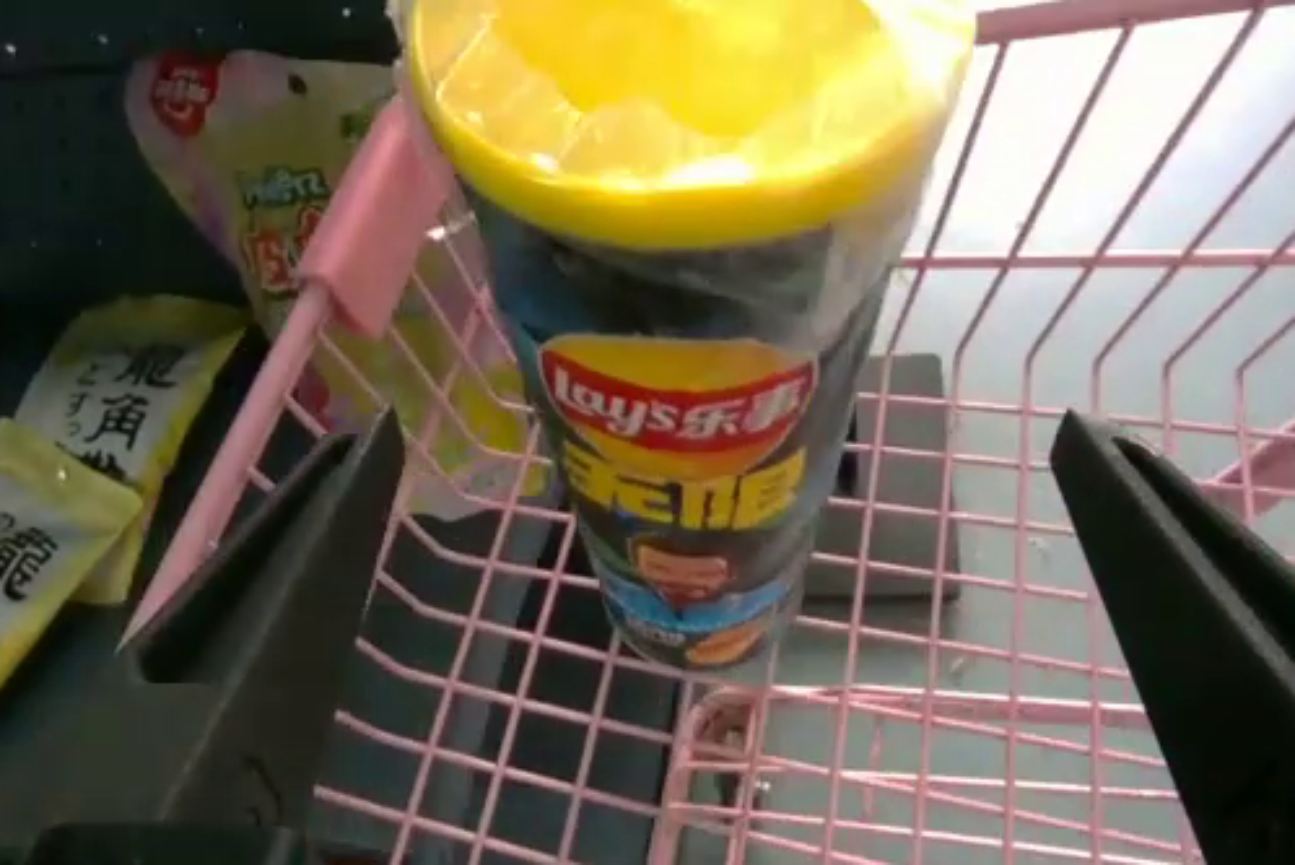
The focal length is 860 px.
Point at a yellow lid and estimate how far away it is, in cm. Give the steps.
Location: (665, 123)
Edges: (429, 123), (943, 123)
Size in pixels = 943 - 429 = 514 px
Actual size ≈ 5.9 cm
Depth = focal length · actual size / size in pixels = 860 · 5.9 / 514 = 9.9 cm
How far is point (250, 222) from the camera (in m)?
0.347
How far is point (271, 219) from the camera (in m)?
0.341
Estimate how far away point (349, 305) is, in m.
0.227
